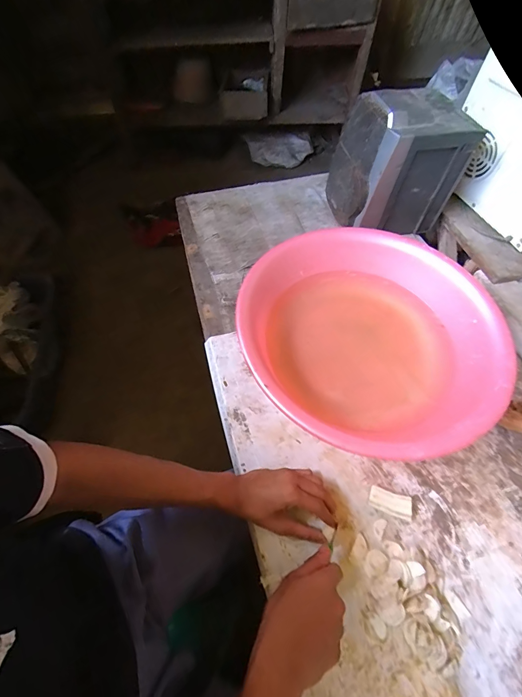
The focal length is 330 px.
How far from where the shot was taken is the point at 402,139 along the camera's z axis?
0.59 meters

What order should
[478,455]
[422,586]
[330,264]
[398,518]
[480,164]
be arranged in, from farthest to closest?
[480,164] → [330,264] → [478,455] → [398,518] → [422,586]

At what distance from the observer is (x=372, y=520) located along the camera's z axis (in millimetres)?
502

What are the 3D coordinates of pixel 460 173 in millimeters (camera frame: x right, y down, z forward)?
(403, -360, 677)

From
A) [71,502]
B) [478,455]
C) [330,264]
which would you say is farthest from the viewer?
[330,264]

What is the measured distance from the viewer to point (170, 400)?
1212 mm

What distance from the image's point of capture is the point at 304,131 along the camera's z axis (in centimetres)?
192.7

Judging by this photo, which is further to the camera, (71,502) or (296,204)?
(296,204)

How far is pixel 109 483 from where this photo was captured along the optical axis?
1.212 ft

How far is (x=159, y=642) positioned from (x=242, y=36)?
2.42 m

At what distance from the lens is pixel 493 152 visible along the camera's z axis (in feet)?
2.35

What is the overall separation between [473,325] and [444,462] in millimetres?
226

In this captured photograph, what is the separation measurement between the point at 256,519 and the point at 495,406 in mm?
356

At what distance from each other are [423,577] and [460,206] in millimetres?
781

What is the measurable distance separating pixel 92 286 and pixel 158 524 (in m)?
1.42

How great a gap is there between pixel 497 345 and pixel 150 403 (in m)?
1.04

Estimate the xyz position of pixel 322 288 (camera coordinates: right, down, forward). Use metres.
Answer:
(0.121, -0.125, 0.669)

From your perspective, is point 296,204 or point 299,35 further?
point 299,35

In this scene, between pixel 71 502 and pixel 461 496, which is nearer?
pixel 71 502

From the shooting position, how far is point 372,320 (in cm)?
66.0

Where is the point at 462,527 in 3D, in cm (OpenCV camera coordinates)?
(28.2, 24.8, 51.1)

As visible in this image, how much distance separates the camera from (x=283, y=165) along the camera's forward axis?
6.417ft

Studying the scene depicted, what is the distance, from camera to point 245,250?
776mm
